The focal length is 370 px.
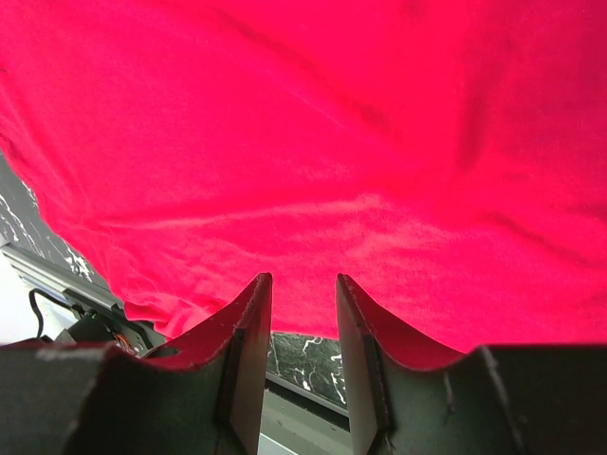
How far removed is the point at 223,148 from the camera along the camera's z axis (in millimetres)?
247

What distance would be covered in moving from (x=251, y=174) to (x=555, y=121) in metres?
0.169

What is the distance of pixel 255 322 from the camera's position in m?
0.100

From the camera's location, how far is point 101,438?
0.034 meters

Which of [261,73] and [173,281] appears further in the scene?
[173,281]

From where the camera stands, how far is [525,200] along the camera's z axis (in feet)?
0.550

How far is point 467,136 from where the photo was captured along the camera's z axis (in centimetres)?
16.6

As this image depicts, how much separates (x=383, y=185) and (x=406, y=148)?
2.5 centimetres

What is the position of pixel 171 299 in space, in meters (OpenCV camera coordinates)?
(-0.154, 0.076, 0.419)

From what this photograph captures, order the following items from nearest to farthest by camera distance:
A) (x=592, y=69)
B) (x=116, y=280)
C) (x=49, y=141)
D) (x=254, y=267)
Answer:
(x=592, y=69) < (x=254, y=267) < (x=49, y=141) < (x=116, y=280)

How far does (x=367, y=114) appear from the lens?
18.3 centimetres

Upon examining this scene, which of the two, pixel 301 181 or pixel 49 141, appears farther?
pixel 49 141

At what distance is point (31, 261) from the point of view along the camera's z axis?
2.120 ft

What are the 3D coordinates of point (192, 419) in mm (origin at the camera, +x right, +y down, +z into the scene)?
(-18, 29, 57)

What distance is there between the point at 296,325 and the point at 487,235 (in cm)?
18.5

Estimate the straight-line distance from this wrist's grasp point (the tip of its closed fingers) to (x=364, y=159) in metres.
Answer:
0.082

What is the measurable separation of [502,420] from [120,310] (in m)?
0.603

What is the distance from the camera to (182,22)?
8.23 inches

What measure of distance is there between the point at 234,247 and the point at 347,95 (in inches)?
6.49

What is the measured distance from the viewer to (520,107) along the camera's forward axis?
0.490ft

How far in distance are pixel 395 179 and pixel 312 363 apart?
218mm

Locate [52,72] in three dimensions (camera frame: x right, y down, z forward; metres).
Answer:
(-0.208, -0.130, 0.299)

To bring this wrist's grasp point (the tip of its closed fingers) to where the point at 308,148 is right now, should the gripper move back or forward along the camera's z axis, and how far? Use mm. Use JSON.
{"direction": "forward", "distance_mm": 63}

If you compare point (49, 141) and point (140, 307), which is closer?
point (49, 141)

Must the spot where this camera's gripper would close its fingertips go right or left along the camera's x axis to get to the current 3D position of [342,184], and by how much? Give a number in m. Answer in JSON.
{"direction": "right", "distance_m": 0.022}

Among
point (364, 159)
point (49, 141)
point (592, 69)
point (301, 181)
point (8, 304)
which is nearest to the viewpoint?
point (592, 69)

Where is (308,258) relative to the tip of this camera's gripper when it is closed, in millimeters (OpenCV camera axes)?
(3, 0, 116)
